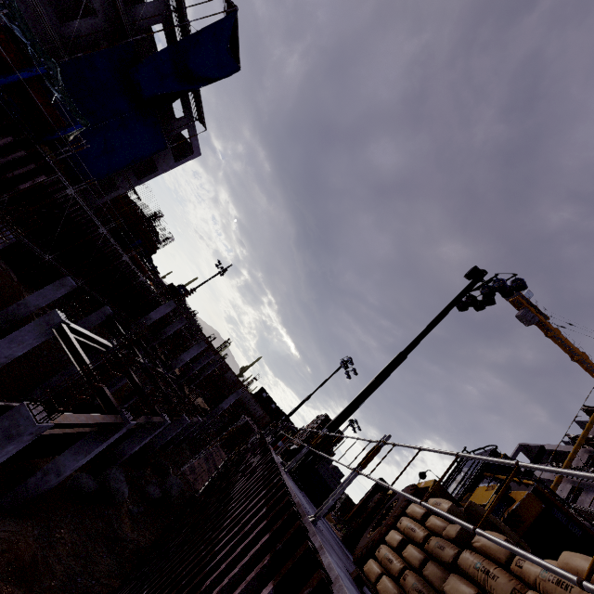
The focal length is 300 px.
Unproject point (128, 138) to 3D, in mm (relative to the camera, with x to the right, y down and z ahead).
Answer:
(-12886, -12105, 22719)

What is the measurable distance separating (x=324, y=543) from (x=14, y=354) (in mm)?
13888

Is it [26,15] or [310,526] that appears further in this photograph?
[26,15]

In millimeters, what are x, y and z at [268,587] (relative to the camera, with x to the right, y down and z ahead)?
(-209, 2144, 2195)

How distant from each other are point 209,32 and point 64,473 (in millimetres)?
26668

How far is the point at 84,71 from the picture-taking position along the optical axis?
17891 mm

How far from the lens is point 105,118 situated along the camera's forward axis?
20578 mm

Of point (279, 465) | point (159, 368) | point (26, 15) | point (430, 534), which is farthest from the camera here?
point (159, 368)

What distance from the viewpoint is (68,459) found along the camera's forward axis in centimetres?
1006

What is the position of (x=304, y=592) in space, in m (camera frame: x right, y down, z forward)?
(0.05, 1.80, 1.81)

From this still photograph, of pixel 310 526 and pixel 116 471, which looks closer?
pixel 310 526

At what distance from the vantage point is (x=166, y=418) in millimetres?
15406

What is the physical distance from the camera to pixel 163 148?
25.4 metres

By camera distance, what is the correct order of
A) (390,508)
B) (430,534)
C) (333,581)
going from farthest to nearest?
1. (390,508)
2. (430,534)
3. (333,581)

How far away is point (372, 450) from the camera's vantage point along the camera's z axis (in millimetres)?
3975

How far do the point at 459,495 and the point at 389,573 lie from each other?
15.5 ft

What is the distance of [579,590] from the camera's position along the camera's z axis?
1720 millimetres

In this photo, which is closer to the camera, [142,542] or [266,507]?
[266,507]

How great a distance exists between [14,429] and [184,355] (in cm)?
2080

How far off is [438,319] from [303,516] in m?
9.99

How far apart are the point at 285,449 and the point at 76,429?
8294 millimetres

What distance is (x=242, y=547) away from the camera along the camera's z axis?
134 inches

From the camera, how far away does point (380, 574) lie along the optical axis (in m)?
3.19
